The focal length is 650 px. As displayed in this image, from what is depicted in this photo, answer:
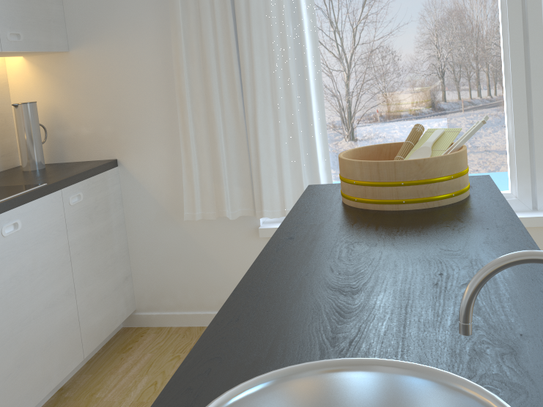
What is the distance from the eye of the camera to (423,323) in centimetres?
105

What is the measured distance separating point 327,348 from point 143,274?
108 inches

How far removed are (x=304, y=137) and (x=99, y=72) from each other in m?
1.16

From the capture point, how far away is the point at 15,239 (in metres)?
2.60

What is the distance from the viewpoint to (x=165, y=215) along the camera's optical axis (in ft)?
11.5

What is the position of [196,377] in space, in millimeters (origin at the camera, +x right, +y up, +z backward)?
(-106, -245, -950)

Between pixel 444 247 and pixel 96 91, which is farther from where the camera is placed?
pixel 96 91

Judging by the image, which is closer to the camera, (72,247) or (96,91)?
(72,247)

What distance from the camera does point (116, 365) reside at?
324cm

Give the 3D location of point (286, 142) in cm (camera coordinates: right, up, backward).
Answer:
(7, 30, -319)

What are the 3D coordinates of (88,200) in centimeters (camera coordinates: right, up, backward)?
(-90, 2, -318)

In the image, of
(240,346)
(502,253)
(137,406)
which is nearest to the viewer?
(240,346)

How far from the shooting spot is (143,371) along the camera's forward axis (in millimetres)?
3156

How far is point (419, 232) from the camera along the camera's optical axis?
156 centimetres

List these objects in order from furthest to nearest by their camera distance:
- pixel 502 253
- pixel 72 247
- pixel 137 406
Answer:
pixel 72 247
pixel 137 406
pixel 502 253

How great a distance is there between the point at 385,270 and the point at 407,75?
2.07 metres

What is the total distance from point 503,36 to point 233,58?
51.5 inches

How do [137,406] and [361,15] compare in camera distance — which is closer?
[137,406]

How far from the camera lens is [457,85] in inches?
124

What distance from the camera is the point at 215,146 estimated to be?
3.26 metres

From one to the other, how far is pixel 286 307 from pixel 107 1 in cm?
263

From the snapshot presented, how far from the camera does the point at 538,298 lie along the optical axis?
1.11 m

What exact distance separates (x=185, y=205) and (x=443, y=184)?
1.86 metres
